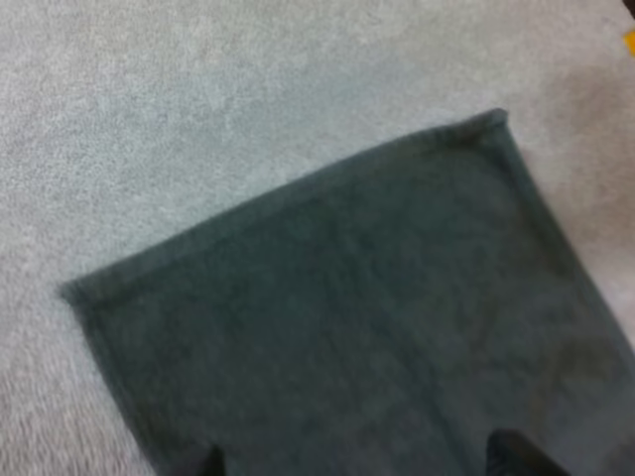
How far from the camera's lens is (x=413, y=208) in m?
0.404

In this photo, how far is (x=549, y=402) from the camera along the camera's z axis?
1.301 feet

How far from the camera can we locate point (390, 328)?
37.4 centimetres

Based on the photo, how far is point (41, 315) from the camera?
0.311m

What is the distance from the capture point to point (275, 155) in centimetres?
38.2

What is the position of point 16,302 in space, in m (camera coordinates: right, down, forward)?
(-0.159, 0.028, 0.308)

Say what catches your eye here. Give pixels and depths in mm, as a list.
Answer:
- flat towel [347,347]: 362 mm

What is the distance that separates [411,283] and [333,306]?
0.183ft

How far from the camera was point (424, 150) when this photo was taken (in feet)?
1.380

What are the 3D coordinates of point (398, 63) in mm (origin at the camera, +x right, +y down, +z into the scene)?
(48, -133, 435)

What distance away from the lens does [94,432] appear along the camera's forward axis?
0.305 meters

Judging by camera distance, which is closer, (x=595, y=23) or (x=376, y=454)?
(x=376, y=454)

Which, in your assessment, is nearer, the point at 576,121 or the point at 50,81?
the point at 50,81

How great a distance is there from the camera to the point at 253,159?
1.231 feet

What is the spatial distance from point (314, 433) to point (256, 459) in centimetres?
3.5

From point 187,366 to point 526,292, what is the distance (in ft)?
0.758

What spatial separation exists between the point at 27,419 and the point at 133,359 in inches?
2.19
